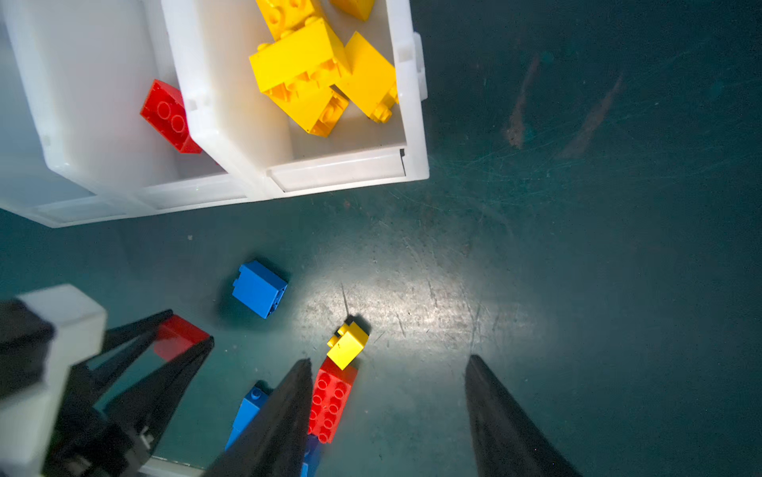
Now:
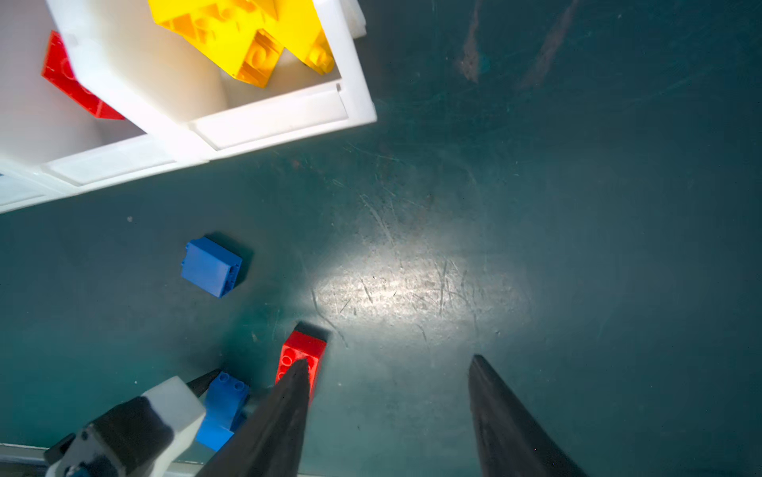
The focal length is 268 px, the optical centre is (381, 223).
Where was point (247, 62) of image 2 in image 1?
[319, 119]
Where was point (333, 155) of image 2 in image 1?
[382, 200]
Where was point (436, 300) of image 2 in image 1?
[467, 341]
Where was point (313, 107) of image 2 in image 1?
[376, 165]
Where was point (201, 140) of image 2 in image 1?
[274, 183]
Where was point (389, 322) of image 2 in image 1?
[420, 357]
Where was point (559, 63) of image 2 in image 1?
[598, 138]
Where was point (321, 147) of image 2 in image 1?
[371, 192]
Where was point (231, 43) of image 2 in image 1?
[309, 102]
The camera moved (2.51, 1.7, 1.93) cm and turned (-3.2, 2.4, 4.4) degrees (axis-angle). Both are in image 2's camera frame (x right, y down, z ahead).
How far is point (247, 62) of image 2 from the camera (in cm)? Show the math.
Match in image 1: (319, 119)
Lens distortion: small, but non-square pixels can throw off triangulation
Depth by eye ≈ 16.3 cm
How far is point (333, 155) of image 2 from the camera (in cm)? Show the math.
Match in image 1: (382, 200)
Lens distortion: small
Without the rotation = (382, 200) rotated by (3.2, -2.4, -4.4) degrees = (368, 185)
Parallax in x = 368 - 333 = 35 px
Pixels from centre = 368 - 381 = -13 px
Depth = (focal length * move right - pixels from centre * move ahead) / parallax = (268 * 2.51 - (-13) * 1.93) / 35 = (672.68 - (-25.09)) / 35 = 697.77 / 35 = 19.9 cm
